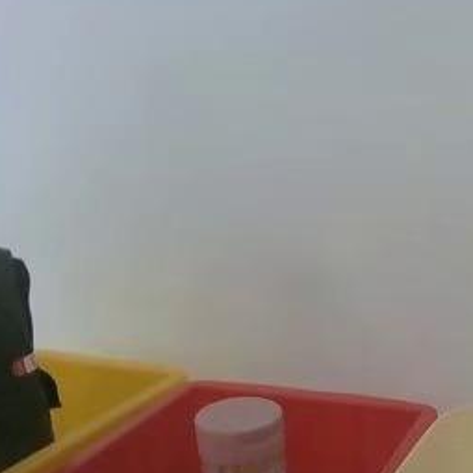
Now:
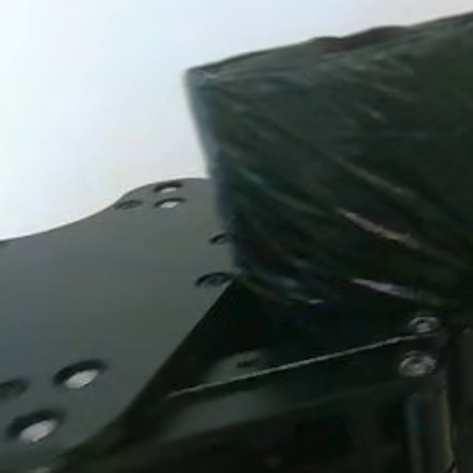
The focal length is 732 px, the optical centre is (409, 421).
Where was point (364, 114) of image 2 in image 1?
moved
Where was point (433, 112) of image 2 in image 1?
moved
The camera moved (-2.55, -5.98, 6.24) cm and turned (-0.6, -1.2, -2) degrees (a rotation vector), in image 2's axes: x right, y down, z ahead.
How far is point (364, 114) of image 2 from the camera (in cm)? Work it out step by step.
In image 1: it moved, so can't triangulate
Estimated depth ~ 9.9 cm
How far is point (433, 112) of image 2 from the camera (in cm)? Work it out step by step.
In image 1: it moved, so can't triangulate
Estimated depth ~ 10.0 cm
